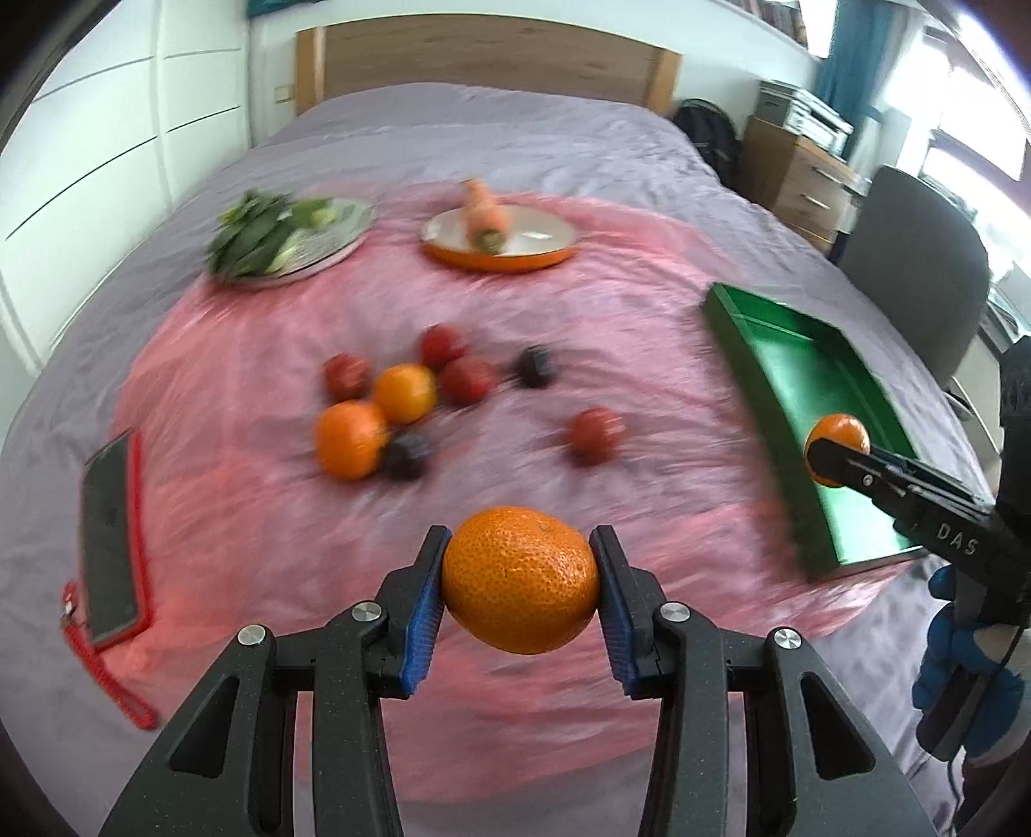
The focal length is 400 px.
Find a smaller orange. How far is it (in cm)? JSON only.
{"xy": [406, 393], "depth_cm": 23.3}
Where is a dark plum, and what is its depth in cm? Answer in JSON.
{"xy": [408, 454], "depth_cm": 21.2}
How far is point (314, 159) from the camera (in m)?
0.60
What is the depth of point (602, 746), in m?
0.13
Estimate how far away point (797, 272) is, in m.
0.53
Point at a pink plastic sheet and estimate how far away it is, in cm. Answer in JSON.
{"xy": [258, 516], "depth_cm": 18.0}
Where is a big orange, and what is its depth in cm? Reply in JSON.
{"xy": [352, 440], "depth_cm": 20.0}
